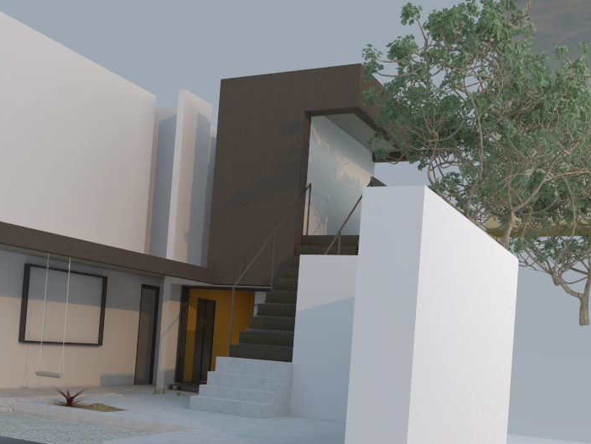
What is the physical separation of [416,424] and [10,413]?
218 inches

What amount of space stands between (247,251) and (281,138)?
2.06 m

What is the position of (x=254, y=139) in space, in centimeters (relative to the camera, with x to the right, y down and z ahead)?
(-73, -146, 1364)

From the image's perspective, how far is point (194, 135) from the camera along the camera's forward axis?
15109 millimetres

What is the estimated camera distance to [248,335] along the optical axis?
36.3 feet

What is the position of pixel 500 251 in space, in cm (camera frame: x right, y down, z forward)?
(223, 33, 828)

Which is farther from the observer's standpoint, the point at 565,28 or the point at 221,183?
the point at 565,28

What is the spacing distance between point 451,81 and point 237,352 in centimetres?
487

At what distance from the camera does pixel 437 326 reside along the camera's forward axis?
6024 millimetres

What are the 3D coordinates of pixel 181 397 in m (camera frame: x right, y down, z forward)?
(-1.82, 2.79, 11.61)

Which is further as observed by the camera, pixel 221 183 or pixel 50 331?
pixel 221 183

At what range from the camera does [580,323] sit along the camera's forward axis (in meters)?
16.9

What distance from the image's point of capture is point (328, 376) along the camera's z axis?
9.96m

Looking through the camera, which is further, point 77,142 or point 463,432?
point 77,142

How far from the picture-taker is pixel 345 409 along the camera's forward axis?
32.1 ft

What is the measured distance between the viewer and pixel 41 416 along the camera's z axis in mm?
8777

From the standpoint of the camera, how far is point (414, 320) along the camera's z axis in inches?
216

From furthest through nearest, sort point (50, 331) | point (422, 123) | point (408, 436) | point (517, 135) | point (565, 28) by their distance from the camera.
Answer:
point (565, 28) > point (50, 331) > point (422, 123) > point (517, 135) > point (408, 436)

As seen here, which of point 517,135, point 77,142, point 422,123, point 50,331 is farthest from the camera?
point 77,142

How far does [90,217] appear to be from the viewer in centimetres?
1347

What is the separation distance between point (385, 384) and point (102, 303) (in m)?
9.16

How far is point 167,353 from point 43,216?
11.7 ft

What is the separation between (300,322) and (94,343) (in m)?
4.86
